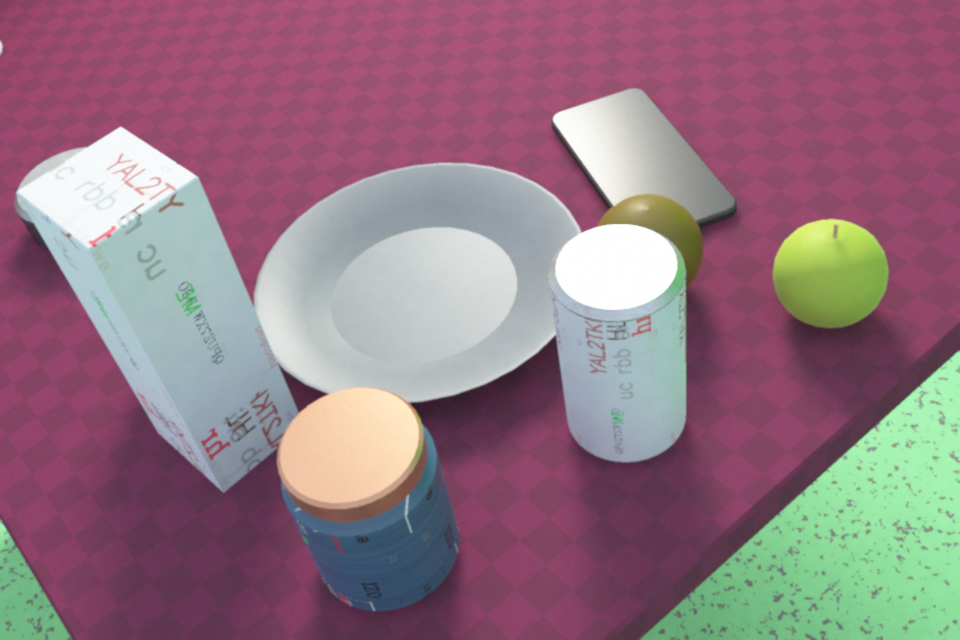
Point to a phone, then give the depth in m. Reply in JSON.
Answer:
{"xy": [640, 156], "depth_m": 0.752}

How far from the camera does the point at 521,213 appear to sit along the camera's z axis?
0.72 m

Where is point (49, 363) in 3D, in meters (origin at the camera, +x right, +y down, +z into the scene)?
(-0.282, 0.029, 0.706)

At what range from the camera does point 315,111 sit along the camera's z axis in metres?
0.86

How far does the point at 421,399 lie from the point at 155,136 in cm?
39.3

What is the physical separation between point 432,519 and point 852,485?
1059mm

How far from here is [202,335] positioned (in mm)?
547

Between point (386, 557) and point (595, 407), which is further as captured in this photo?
point (595, 407)

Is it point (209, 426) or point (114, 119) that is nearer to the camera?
point (209, 426)

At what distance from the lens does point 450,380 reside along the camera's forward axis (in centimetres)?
62.6

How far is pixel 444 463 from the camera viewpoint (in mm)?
607

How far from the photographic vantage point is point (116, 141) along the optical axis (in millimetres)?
529

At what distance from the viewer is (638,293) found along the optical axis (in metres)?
0.51

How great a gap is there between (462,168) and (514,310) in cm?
12.9

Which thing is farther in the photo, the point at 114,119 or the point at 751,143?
the point at 114,119

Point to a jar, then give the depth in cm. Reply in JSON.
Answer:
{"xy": [369, 498], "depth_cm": 48.0}

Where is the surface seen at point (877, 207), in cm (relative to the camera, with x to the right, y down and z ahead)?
(25.7, -7.3, 69.6)

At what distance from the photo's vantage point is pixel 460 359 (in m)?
0.65

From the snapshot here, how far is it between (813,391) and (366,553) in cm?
27.0
